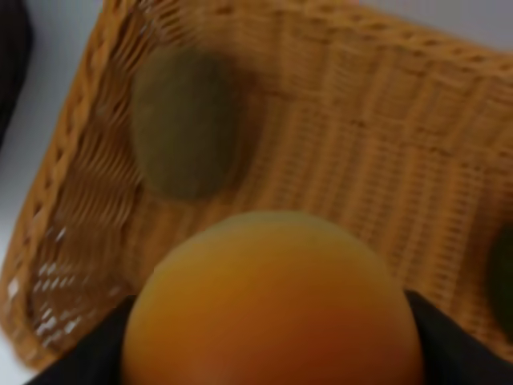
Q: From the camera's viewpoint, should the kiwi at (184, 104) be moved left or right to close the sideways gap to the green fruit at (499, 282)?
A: right
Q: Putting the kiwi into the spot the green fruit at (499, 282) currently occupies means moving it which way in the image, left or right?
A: right
